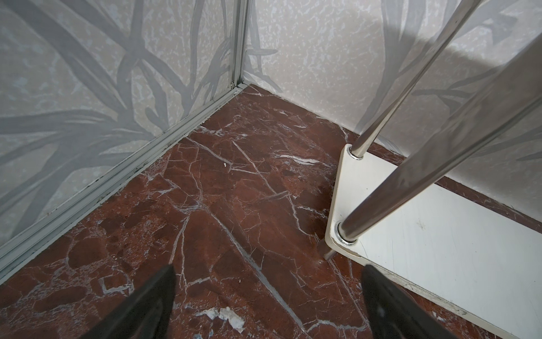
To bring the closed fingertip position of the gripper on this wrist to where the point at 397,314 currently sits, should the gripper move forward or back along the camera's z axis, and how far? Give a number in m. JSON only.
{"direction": "back", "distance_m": 0.026}

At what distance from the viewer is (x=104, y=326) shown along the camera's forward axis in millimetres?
60

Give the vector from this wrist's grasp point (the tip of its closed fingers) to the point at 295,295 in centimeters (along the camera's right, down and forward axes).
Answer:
(3.4, 10.2, 15.1)

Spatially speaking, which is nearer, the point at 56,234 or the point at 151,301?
the point at 151,301

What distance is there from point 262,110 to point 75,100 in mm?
338

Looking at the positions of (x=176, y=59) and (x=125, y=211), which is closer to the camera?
(x=125, y=211)

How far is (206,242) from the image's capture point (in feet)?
0.854

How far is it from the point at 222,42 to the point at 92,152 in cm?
36.5

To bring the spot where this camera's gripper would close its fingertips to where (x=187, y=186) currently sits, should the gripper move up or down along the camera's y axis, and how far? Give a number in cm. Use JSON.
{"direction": "up", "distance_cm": 2.4}

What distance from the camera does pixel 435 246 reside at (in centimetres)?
26.2

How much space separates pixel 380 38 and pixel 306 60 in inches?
6.57

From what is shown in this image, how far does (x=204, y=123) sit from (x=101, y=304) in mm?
305

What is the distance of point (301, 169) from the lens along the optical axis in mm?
387

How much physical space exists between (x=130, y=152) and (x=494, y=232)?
0.648m

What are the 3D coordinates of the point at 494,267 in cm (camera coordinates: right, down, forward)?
(31.0, 12.7, 26.2)

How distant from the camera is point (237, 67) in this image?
0.549 meters

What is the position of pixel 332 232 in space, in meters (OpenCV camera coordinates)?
(0.078, 0.075, 0.238)

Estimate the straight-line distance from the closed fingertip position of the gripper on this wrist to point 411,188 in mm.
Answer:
134

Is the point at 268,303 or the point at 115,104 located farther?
the point at 115,104

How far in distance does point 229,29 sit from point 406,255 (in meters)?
0.572

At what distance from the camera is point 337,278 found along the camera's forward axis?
0.885ft

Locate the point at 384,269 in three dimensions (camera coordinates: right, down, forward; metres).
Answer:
(0.137, 0.113, 0.227)

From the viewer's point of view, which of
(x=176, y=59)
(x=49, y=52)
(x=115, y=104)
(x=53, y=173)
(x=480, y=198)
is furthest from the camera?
(x=480, y=198)

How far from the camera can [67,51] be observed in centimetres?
23.0

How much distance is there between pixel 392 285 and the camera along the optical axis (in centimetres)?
7.7

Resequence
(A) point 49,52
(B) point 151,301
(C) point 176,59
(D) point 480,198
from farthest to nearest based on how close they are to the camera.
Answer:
1. (D) point 480,198
2. (C) point 176,59
3. (A) point 49,52
4. (B) point 151,301

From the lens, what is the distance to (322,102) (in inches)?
21.32
